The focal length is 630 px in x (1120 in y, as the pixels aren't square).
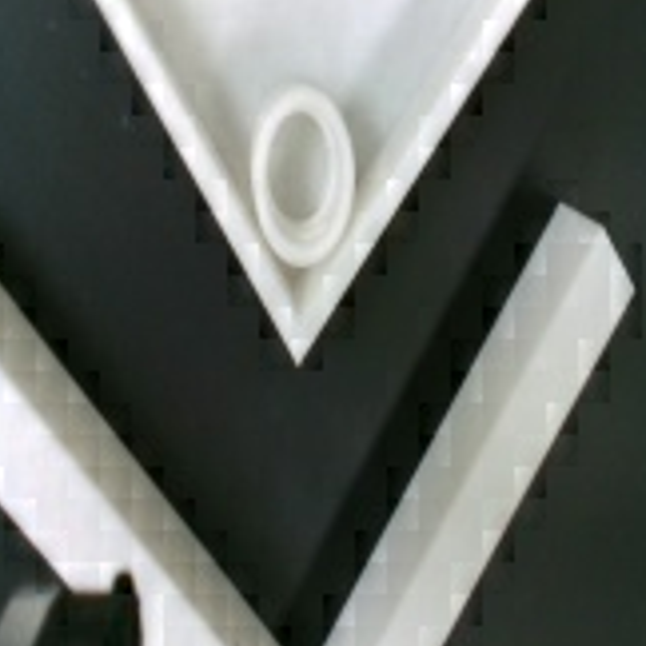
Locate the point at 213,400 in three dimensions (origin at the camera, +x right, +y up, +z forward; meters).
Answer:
(-0.041, -0.016, 0.239)

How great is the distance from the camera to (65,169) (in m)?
0.219

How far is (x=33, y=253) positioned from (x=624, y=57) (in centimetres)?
22.4

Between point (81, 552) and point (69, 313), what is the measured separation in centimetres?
4.7

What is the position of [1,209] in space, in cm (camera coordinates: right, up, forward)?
(-10.7, 2.2, 21.8)

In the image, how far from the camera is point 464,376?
0.254 meters

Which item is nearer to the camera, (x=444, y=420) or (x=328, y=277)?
(x=328, y=277)

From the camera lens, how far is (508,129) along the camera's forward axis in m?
0.241

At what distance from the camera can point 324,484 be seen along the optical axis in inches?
9.91

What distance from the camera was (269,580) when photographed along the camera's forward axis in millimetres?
254

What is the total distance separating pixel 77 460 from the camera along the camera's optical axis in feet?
0.688

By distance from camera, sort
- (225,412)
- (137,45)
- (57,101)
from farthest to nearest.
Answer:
(225,412)
(57,101)
(137,45)

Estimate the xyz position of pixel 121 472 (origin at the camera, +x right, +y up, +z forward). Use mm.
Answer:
(-70, -29, 226)

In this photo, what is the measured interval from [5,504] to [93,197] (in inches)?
2.45

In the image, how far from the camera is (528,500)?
0.880 ft

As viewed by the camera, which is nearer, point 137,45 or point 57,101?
point 137,45

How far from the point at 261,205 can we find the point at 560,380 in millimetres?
115

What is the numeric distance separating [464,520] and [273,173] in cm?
10.0

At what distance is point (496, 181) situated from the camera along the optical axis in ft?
0.800

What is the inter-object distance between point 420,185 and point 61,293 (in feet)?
0.429

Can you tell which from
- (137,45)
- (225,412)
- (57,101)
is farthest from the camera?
(225,412)

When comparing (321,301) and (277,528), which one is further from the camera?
(277,528)

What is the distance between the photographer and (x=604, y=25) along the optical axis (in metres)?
0.241
